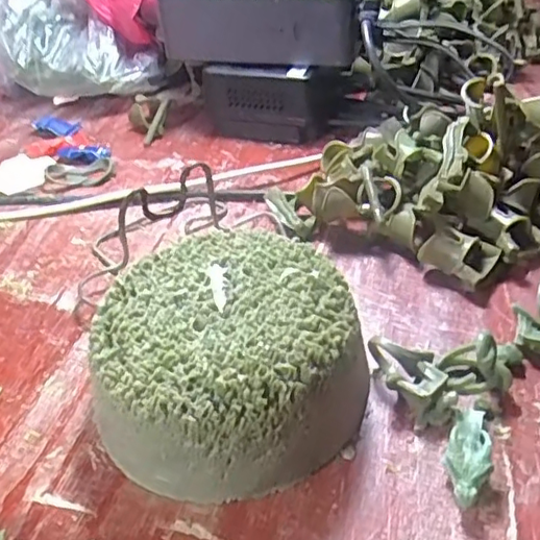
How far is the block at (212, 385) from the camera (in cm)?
24.7
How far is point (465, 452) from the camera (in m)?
0.21
